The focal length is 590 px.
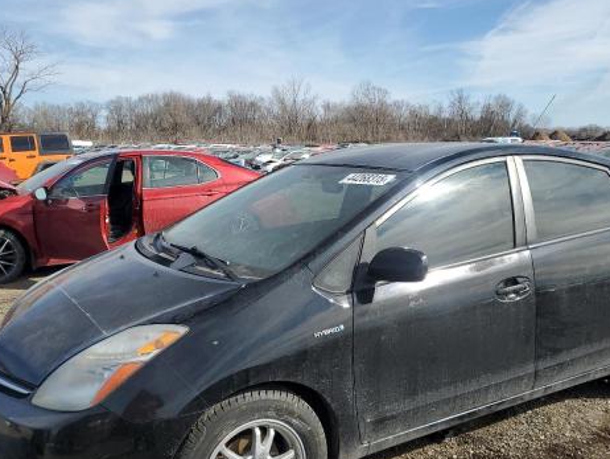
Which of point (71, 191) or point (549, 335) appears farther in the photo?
point (71, 191)

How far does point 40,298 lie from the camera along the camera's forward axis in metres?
3.03

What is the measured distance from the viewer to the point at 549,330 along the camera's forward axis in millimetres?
3120

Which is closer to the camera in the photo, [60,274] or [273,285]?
[273,285]

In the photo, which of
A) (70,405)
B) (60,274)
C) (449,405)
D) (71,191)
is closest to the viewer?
(70,405)

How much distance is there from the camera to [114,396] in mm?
2200

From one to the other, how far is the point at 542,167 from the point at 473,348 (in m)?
1.21

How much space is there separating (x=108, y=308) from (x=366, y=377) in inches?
45.9

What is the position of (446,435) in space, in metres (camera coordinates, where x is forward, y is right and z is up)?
(3.30, 0.80, -1.16)

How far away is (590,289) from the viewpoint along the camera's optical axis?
10.7ft

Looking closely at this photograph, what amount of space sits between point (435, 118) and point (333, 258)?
221 ft

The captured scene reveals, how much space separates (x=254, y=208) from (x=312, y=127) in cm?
7282

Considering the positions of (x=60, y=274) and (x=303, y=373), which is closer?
(x=303, y=373)

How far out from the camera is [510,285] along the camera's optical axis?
2993 millimetres

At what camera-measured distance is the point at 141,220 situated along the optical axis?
6937 millimetres

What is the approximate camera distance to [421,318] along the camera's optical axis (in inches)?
107

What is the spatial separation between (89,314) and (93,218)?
429 centimetres

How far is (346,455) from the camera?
2.63m

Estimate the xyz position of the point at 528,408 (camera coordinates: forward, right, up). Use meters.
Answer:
(3.61, 1.39, -1.10)

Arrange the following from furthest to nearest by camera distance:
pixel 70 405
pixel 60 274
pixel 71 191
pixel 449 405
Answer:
1. pixel 71 191
2. pixel 60 274
3. pixel 449 405
4. pixel 70 405

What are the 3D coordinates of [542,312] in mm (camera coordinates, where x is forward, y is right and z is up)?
(3081, 1248, -438)

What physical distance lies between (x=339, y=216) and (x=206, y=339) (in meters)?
0.94

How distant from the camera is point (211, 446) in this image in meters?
2.28
